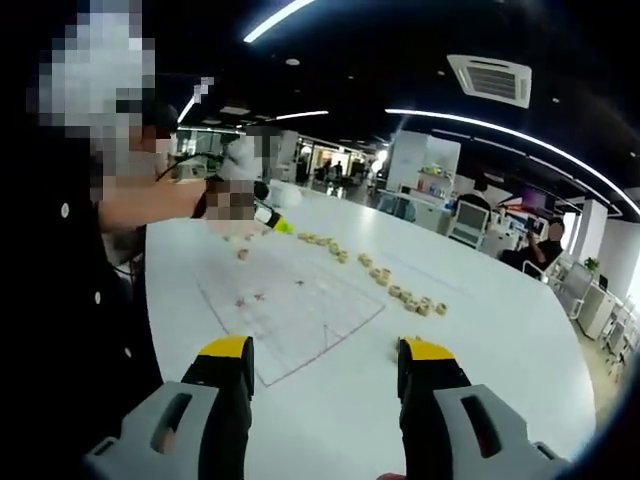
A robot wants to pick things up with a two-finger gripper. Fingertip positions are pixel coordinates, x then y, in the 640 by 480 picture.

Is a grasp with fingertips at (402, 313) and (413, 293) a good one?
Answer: Yes

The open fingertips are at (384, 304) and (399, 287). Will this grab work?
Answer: No

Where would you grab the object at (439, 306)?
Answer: [[400, 303], [435, 314]]

